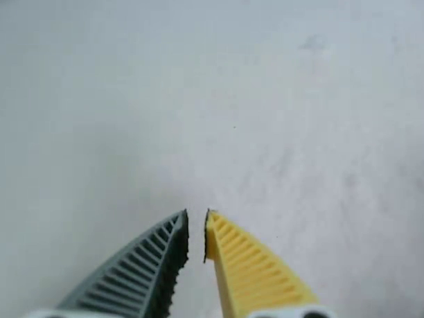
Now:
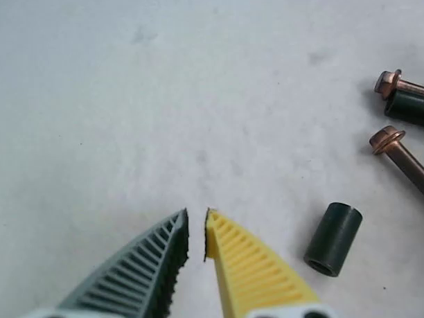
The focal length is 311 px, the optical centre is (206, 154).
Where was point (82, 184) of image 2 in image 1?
[227, 166]
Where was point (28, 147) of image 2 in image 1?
[186, 115]
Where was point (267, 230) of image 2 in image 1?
[402, 279]
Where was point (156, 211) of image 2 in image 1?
[291, 217]
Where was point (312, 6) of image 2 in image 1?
out of view
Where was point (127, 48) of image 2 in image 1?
[293, 51]
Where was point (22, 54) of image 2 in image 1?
[196, 29]
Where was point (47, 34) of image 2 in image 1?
[221, 18]
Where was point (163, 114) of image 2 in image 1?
[316, 126]
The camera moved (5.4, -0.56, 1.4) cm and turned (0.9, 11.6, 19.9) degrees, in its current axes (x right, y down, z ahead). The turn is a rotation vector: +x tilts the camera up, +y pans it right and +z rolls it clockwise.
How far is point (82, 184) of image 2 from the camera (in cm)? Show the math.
Match in image 1: (227, 166)
Lens distortion: small
Without the rotation = (227, 166) rotated by (-0.9, -11.6, -19.9) degrees = (169, 174)
Shift in x = 169 − 82 = 87 px
Pixels from centre = 169 − 206 = -37 px
Depth = (focal length × move right − pixels from centre × move ahead) ÷ shift = (311 × 5.4 − (-37) × 1.4) ÷ 87 = (1679.4 − (-51.8)) ÷ 87 = 1731.2 ÷ 87 = 19.9 cm
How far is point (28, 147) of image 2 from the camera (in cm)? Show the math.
Match in image 1: (186, 115)
Lens distortion: small
Without the rotation = (186, 115) rotated by (-0.9, -11.6, -19.9) degrees = (111, 139)
Shift in x = 111 − 28 = 83 px
Pixels from centre = 111 − 206 = -95 px
Depth = (focal length × move right − pixels from centre × move ahead) ÷ shift = (311 × 5.4 − (-95) × 1.4) ÷ 83 = (1679.4 − (-133)) ÷ 83 = 1812.4 ÷ 83 = 21.8 cm
